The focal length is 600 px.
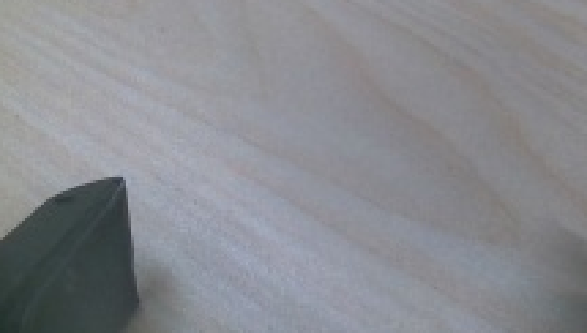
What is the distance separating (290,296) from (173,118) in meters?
0.044

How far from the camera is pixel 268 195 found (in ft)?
0.367

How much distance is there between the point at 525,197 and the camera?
0.109 meters

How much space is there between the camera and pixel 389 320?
99 millimetres

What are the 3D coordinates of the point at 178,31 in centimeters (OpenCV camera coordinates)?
(-2.5, -3.0, 13.2)

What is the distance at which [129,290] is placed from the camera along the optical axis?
0.328 ft

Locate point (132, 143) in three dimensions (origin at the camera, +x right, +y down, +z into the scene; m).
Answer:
(-0.032, -0.005, 0.119)

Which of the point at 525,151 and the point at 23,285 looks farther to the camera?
the point at 525,151

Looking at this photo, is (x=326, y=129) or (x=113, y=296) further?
(x=326, y=129)

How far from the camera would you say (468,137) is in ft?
0.381

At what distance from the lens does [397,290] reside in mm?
102

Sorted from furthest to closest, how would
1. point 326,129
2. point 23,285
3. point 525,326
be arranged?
point 326,129
point 525,326
point 23,285

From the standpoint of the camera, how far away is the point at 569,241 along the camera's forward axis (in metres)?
0.105

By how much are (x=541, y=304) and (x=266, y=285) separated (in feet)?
0.156

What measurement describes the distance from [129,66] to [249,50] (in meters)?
0.026

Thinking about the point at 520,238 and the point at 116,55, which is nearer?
the point at 520,238

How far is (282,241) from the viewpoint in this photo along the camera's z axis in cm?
10.7

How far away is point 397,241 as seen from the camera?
0.349 feet

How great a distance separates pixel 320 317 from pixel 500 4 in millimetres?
82

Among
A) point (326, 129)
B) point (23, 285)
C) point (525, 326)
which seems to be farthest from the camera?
point (326, 129)

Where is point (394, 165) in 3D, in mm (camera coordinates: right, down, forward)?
(20, 0, 114)

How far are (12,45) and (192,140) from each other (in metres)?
0.049

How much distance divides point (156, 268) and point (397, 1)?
0.258 feet
